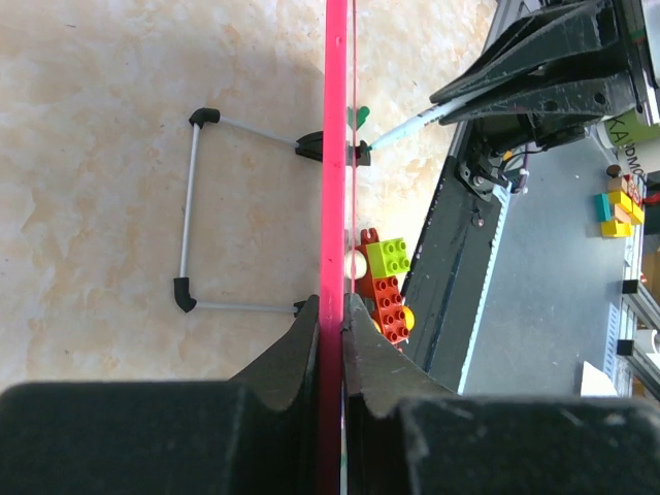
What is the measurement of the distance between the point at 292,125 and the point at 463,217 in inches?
10.07

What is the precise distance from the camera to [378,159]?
0.47 m

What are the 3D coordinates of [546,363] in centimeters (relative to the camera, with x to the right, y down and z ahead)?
(30.3, 16.3, 61.9)

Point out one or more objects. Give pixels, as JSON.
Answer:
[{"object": "wire stand", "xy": [189, 206]}]

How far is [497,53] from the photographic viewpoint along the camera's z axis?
0.30 m

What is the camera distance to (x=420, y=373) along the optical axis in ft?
0.27

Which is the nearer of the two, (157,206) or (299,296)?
(157,206)

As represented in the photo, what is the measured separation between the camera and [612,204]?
2.638 feet

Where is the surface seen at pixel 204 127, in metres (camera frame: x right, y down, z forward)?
(-0.099, -0.095, 0.353)

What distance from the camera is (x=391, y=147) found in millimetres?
490

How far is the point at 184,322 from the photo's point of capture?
12.62 inches

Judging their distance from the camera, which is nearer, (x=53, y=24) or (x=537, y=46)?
(x=537, y=46)

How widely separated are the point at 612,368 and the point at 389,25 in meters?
0.66

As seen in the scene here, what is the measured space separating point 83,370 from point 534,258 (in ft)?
1.92

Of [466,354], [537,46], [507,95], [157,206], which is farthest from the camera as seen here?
[466,354]

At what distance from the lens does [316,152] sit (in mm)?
404

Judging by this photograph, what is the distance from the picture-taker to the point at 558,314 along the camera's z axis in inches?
26.09

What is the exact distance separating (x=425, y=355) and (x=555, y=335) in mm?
286
